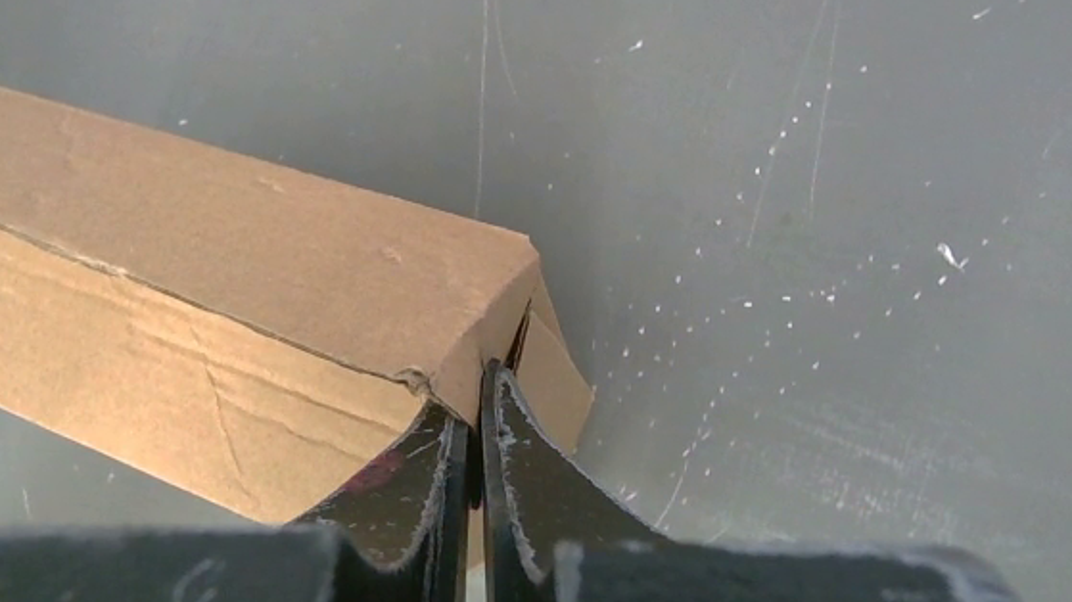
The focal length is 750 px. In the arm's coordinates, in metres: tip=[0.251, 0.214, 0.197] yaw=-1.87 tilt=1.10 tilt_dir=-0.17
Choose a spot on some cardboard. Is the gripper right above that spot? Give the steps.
Cardboard: at (188, 361)
Where the gripper would land: (479, 384)
Error right in the image: about -0.064 m
Error up in the image: about 0.005 m
Image right, in the arm's axes = (cos(yaw), sin(yaw)) = (cos(-1.87), sin(-1.87)) = (-0.295, -0.956)
Image up, in the arm's axes = (-sin(yaw), cos(yaw)) = (0.956, -0.295)
Move = error right * image right + error up * image up = -0.064 * (-0.295, -0.956) + 0.005 * (0.956, -0.295) = (0.024, 0.060) m
Goal = tip + move = (0.251, 0.214) + (0.024, 0.060) = (0.275, 0.274) m
Length of the move = sqrt(0.024^2 + 0.060^2) = 0.065 m
Lined up (within 0.02 m)? 0.065 >= 0.02, so no
